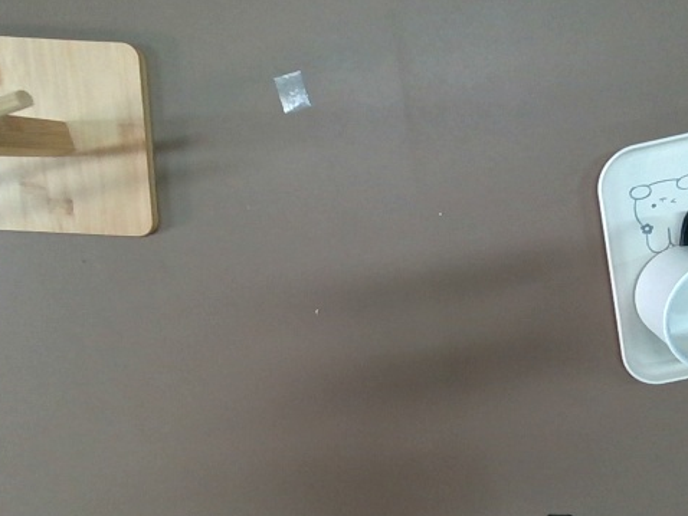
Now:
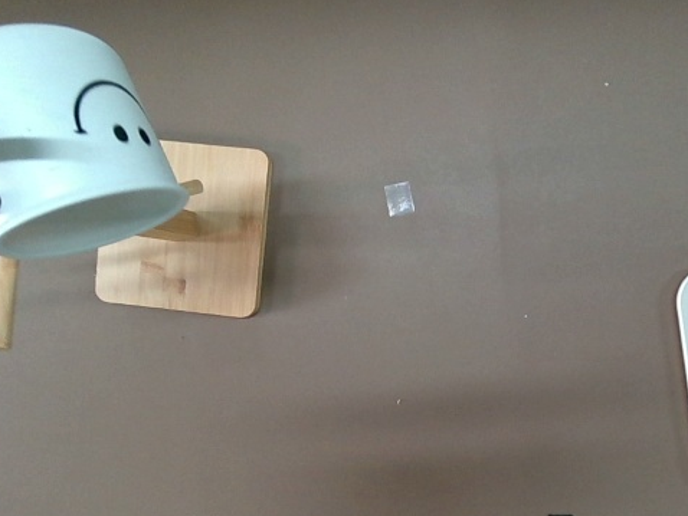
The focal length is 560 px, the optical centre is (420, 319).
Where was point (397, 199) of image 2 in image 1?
[290, 92]
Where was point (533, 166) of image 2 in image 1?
[437, 42]
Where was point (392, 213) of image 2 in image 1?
[286, 109]
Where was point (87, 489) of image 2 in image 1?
[15, 420]
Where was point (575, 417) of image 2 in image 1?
[497, 315]
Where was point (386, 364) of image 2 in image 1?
[299, 274]
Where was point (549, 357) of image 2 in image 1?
[467, 255]
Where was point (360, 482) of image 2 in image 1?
[287, 393]
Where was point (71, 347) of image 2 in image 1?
out of view
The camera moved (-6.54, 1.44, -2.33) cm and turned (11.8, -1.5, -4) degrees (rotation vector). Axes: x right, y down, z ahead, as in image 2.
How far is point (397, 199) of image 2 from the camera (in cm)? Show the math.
Match in image 1: (290, 92)
Lens distortion: small
Corrected for the turn = (290, 92) rotated by (-11.8, 1.5, 4) degrees = (324, 211)
Parallax in x = 324 - 397 = -73 px
Pixels from centre = 324 - 420 = -96 px
Depth = (focal length · move right - pixels from centre · move ahead) / parallax = (560 · (-6.54) - (-96) · (-2.33)) / (-73) = (-3662.4 - 223.68) / (-73) = -3886.08 / (-73) = 53.2 cm
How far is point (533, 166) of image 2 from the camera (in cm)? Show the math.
Match in image 1: (437, 42)
Lens distortion: small
Corrected for the turn = (437, 42) rotated by (-11.8, 1.5, 4) degrees = (464, 176)
Parallax in x = 464 - 533 = -69 px
Pixels from centre = 464 - 420 = 44 px
Depth = (focal length · move right - pixels from centre · move ahead) / parallax = (560 · (-6.54) - 44 · (-2.33)) / (-69) = (-3662.4 - (-102.52)) / (-69) = -3559.88 / (-69) = 51.6 cm
